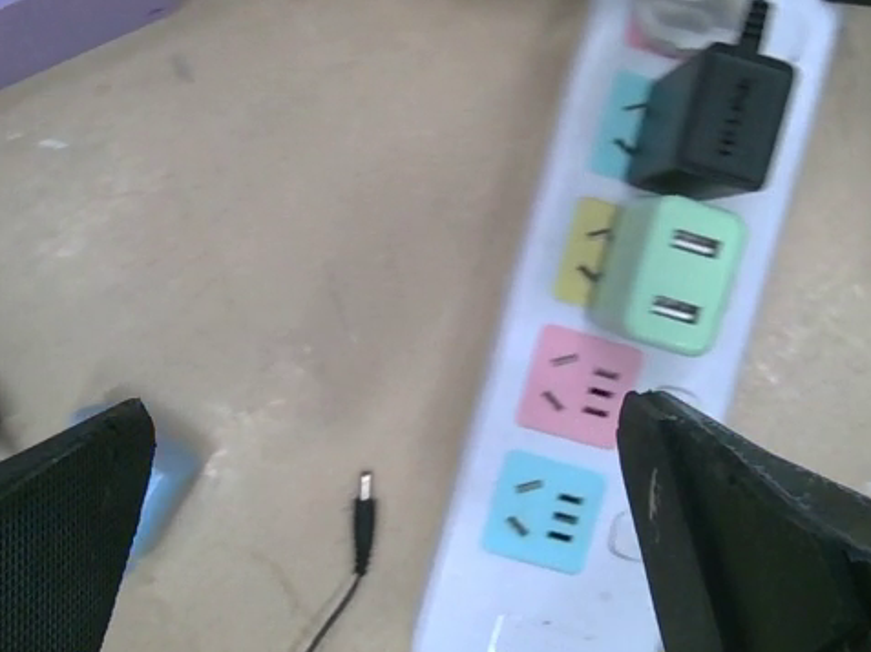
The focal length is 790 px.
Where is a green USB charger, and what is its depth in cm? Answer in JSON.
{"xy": [676, 238], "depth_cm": 20.7}
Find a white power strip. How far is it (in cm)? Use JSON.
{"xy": [537, 627], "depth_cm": 25.3}
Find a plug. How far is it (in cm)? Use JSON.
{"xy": [714, 106], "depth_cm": 20.2}
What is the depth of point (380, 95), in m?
0.279
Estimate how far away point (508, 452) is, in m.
0.251
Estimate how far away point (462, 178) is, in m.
0.280
